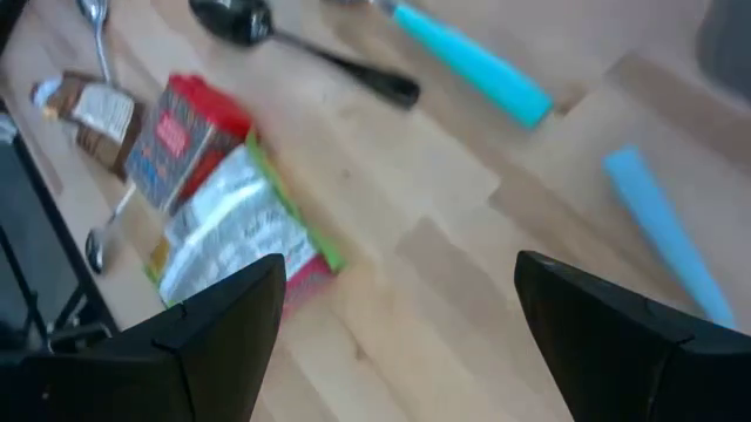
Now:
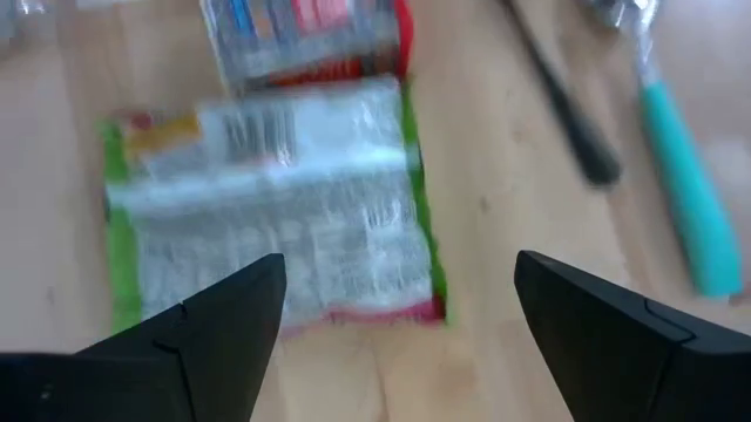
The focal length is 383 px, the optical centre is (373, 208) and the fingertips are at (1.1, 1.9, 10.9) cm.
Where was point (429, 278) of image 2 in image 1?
[309, 244]
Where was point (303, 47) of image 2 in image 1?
[182, 166]
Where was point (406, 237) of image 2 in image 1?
[277, 229]
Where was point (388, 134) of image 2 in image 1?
[245, 178]
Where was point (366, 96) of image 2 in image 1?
[223, 167]
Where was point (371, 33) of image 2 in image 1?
[206, 127]
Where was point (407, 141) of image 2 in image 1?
[265, 173]
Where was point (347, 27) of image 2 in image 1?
[193, 137]
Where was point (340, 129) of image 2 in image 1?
[212, 196]
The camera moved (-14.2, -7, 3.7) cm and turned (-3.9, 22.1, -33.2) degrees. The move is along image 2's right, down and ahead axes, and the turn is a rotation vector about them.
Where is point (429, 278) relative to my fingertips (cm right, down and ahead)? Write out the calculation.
Same point in image 1: (309, 244)
Lens distortion: small
With the camera's turn undone = (309, 244) rotated by (3.9, -22.1, 33.2) degrees = (143, 129)
Parallax in x = 143 - 429 = -286 px
Pixels from centre = 143 - 373 = -230 px
Depth = (focal length × move right - pixels from centre × move ahead) / parallax = (383 × (-14.2) - (-230) × 3.7) / (-286) = (-5438.6 - (-851)) / (-286) = -4587.6 / (-286) = 16.0 cm
Right of the camera = (x - centre x) × depth / focal length = (429 - 373) × 16.0 / 383 = 2.3 cm
Down from the camera = (y - centre y) × depth / focal length = (278 - 208) × 16.0 / 383 = 2.9 cm
From the fingertips = (right, down, depth) - fingertips = (2.3, 2.9, 16.0) - (1.1, 1.9, 10.9) = (1.2, 1.0, 5.1) cm
Would the fingertips close on that exact spot? no
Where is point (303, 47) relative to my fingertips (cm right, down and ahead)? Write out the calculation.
Same point in image 1: (182, 166)
Lens distortion: small
With the camera's turn undone = (182, 166) rotated by (3.9, -22.1, 33.2) degrees = (34, -60)
Parallax in x = 34 - 303 = -269 px
Pixels from centre = 34 - 373 = -339 px
Depth = (focal length × move right - pixels from centre × move ahead) / parallax = (383 × (-14.2) - (-339) × 3.7) / (-269) = (-5438.6 - (-1254.3)) / (-269) = -4184.3 / (-269) = 15.6 cm
Right of the camera = (x - centre x) × depth / focal length = (303 - 373) × 15.6 / 383 = -2.9 cm
Down from the camera = (y - centre y) × depth / focal length = (47 - 208) × 15.6 / 383 = -6.6 cm
From the fingertips = (right, down, depth) - fingertips = (-2.9, -6.6, 15.6) - (1.1, 1.9, 10.9) = (-4.0, -8.5, 4.7) cm
Would the fingertips close on that exact spot? no
